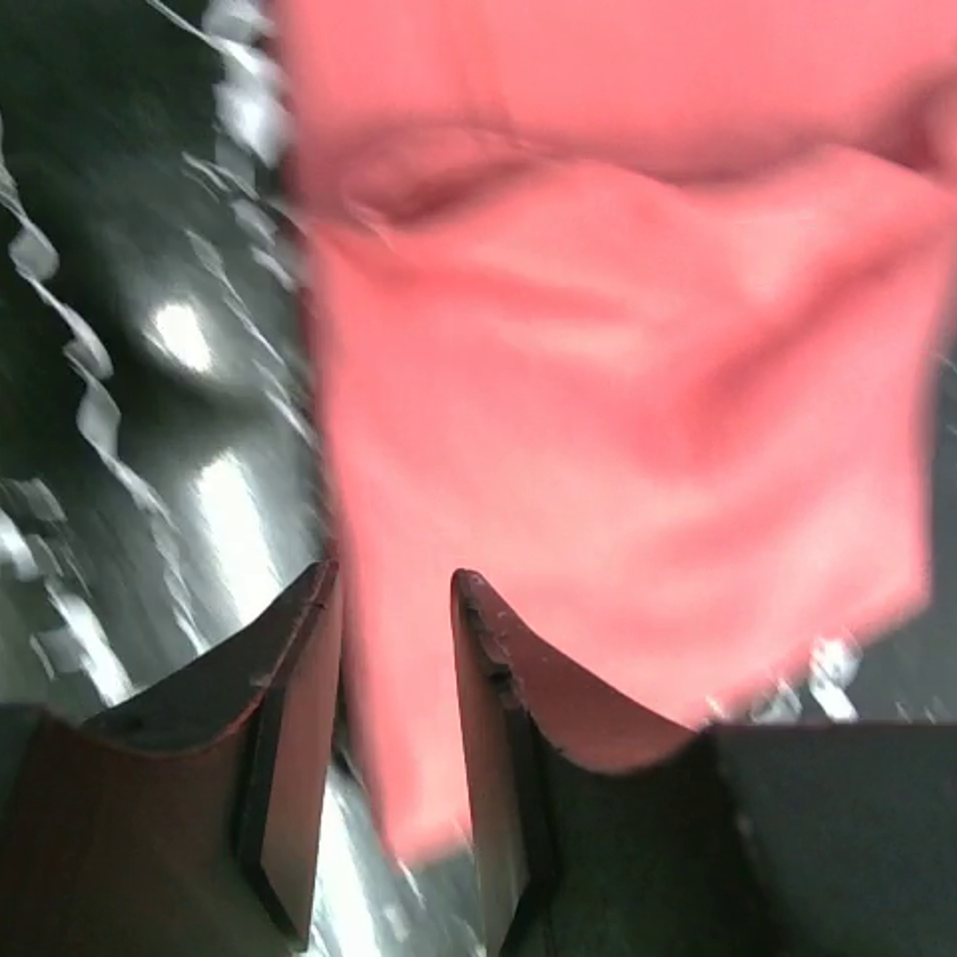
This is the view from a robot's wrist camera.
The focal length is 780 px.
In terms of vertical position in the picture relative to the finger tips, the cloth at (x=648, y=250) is further up.
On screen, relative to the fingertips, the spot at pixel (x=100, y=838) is lower.
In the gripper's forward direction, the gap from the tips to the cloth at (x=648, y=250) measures 9.8cm.
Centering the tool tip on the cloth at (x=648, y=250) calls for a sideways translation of 6.5cm to the right.
